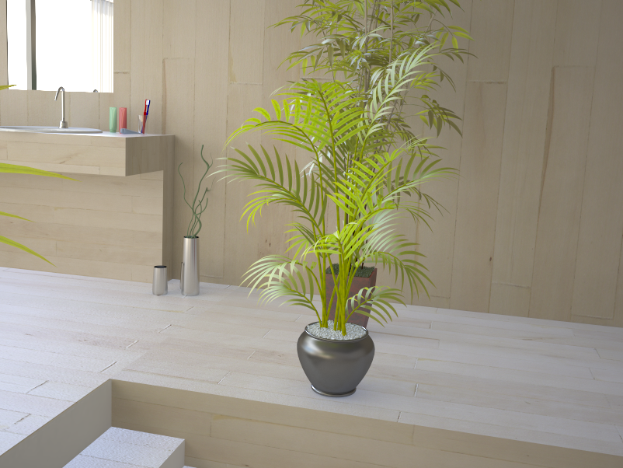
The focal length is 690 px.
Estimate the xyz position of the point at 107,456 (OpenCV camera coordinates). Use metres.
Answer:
(-0.64, 0.69, 2.15)

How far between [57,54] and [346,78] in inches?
66.1

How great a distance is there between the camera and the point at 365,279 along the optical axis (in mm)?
2797

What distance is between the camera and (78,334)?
2.74 m

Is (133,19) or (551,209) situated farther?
(133,19)

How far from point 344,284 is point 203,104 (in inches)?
67.2

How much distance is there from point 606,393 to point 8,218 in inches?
120

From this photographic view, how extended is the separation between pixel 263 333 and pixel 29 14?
7.33 feet

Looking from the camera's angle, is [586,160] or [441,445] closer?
[441,445]

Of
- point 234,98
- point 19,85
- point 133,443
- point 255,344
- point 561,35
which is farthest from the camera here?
point 19,85

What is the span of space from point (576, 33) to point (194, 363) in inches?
85.5

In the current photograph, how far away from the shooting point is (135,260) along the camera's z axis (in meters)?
3.59

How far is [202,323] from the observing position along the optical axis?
2.96 m

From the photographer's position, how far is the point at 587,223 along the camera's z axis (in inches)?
125

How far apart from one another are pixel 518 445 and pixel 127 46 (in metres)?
2.71

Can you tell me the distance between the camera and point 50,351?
255cm

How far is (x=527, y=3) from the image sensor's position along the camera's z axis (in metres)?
3.09

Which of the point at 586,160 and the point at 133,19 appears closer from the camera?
the point at 586,160

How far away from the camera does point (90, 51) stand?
3.61 m

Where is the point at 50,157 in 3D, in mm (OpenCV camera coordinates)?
(-1218, -357, 3165)

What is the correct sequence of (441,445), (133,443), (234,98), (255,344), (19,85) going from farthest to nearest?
(19,85) > (234,98) > (255,344) > (133,443) > (441,445)

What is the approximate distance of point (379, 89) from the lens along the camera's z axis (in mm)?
2186

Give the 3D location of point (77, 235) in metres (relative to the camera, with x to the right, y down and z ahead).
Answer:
(-1.26, 0.01, 3.65)
